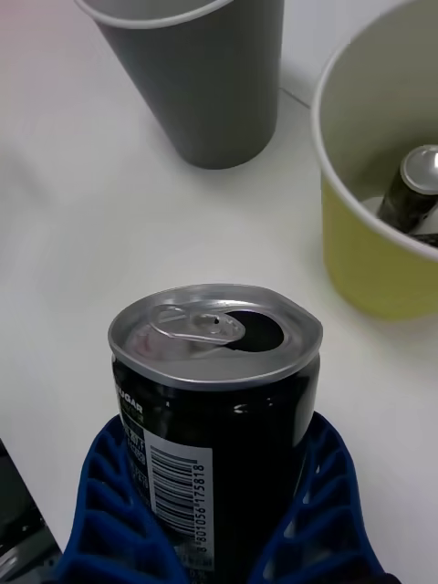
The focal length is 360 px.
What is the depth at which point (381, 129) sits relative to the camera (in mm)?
342

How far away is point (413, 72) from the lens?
0.973 feet

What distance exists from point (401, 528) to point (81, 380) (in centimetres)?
37.3

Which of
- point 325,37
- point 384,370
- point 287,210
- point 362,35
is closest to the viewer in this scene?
point 362,35

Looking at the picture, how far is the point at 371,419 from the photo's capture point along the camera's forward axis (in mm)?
367

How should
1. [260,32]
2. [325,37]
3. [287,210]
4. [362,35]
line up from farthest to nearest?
[325,37] → [287,210] → [260,32] → [362,35]

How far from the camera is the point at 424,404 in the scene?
361mm

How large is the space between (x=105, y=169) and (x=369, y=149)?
365 millimetres

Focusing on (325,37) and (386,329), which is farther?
(325,37)

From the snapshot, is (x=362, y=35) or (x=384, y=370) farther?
(x=384, y=370)

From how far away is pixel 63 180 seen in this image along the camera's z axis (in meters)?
0.541

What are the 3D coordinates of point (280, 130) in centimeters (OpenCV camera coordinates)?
(9.0, -22.5, 48.9)

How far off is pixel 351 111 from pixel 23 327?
1.511 ft

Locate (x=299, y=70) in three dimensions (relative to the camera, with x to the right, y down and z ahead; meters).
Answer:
(0.121, -0.322, 0.510)

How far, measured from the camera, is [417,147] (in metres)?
0.363

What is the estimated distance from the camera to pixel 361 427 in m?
0.366

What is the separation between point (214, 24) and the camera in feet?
0.952

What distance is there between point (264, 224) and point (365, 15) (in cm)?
36.3

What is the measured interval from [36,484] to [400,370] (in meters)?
0.430

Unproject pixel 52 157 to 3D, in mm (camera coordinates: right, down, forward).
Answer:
(-256, -216, 559)

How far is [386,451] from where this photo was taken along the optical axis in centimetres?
35.5

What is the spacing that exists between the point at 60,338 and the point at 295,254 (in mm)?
316

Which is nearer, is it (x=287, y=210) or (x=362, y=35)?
(x=362, y=35)
